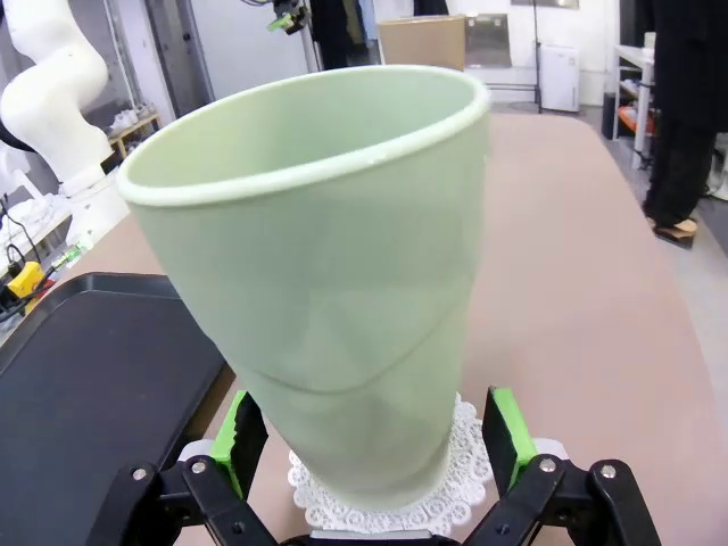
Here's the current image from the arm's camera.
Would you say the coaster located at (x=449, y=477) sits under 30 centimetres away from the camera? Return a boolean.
true
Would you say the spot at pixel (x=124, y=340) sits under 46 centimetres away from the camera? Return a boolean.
true
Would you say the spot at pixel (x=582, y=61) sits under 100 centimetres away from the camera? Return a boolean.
false
